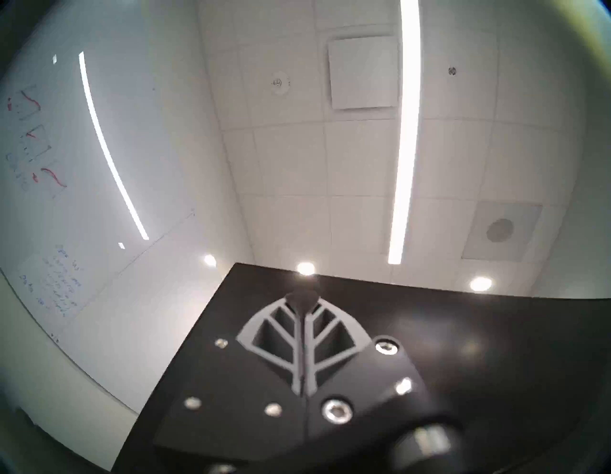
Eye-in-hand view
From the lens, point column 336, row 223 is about 7.1 ft away.
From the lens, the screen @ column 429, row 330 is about 0.5 ft away.
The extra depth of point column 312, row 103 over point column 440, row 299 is 4.8 ft.
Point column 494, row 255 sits 6.3 ft from the camera.
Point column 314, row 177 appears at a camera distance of 6.5 ft.
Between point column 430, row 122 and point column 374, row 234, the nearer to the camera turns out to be point column 430, row 122.
